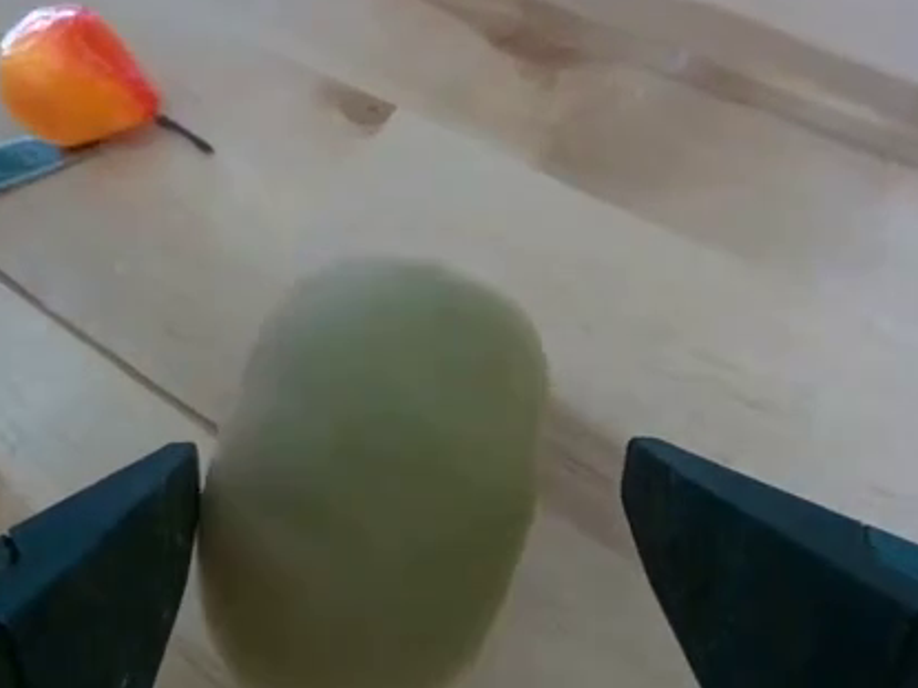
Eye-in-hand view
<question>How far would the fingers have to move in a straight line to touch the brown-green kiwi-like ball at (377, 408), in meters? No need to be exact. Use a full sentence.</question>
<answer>The gap between the jaw tips and the brown-green kiwi-like ball at (377, 408) is about 0.02 meters.</answer>
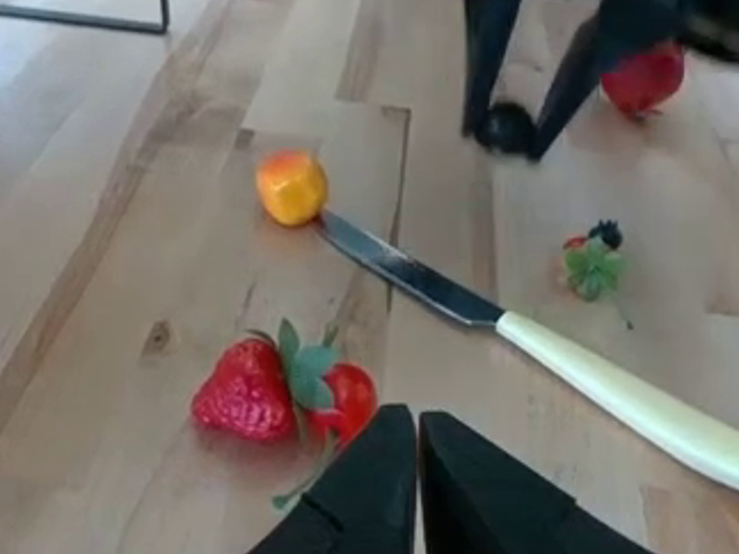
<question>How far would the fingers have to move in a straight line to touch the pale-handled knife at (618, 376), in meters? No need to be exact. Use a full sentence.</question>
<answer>The gap between the jaw tips and the pale-handled knife at (618, 376) is about 0.18 meters.</answer>
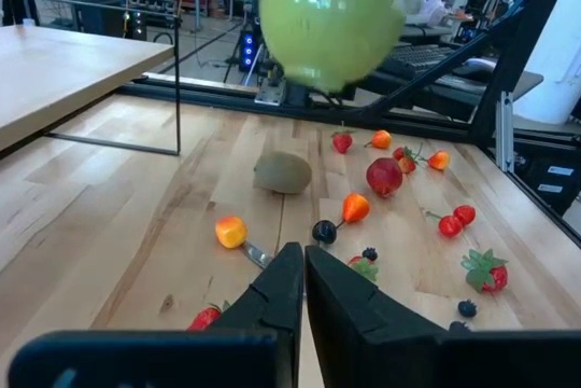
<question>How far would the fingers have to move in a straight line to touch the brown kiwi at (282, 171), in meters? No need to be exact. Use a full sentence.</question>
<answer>The gap between the jaw tips and the brown kiwi at (282, 171) is about 0.32 meters.</answer>
